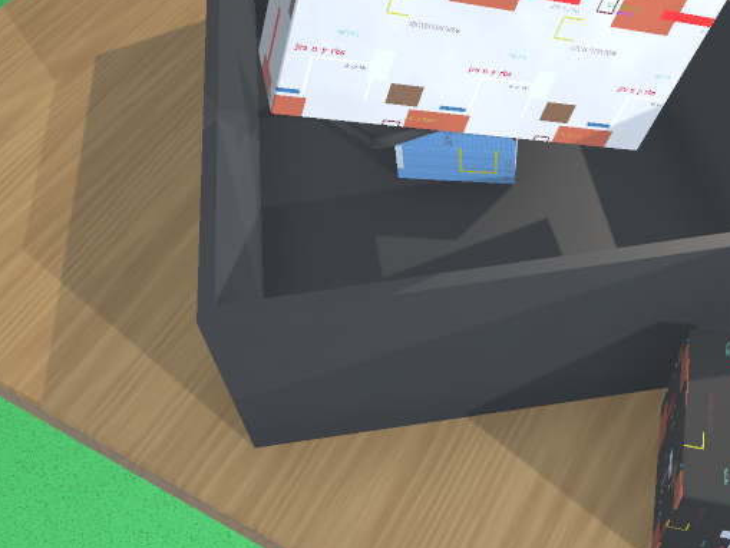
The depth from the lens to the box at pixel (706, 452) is 0.36m.
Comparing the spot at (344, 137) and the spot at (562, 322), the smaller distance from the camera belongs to the spot at (562, 322).
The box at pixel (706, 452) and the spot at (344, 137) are 0.34m apart.
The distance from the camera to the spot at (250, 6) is 0.67m.
